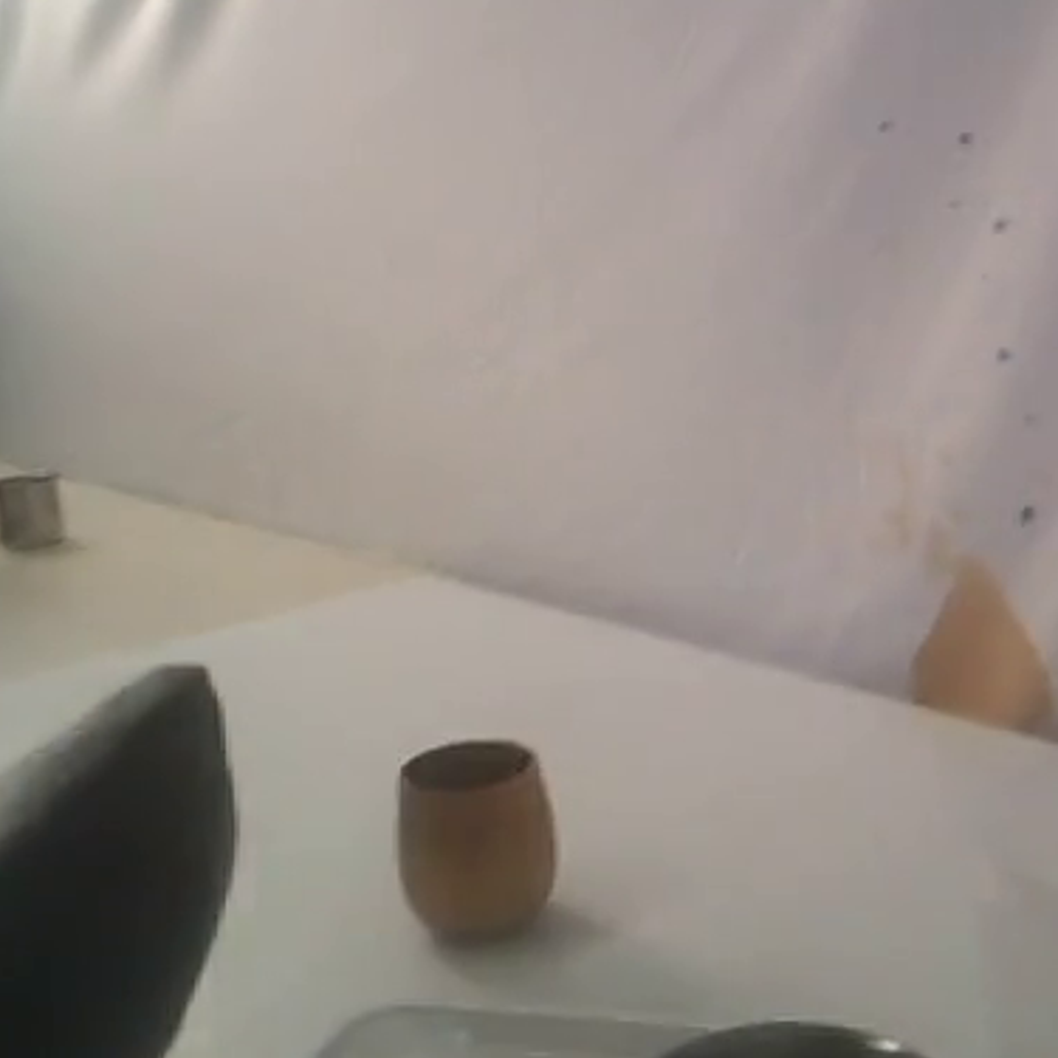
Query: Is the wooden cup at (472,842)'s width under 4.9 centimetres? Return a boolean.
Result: False
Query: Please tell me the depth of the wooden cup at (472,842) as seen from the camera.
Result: Approx. 66.3 centimetres.
